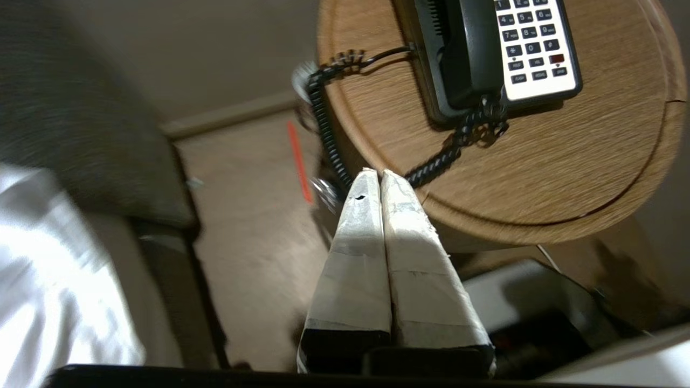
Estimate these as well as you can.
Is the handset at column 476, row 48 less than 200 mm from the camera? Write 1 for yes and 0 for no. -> 0
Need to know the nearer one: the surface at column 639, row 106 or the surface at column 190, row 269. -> The surface at column 639, row 106.
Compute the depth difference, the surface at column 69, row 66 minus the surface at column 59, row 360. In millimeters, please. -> 144 mm.
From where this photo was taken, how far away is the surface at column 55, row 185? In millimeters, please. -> 333 mm.
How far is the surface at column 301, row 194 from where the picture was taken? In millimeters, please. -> 1024 mm.
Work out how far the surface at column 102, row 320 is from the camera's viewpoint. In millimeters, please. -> 340 mm.
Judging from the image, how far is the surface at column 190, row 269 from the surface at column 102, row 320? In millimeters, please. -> 460 mm.
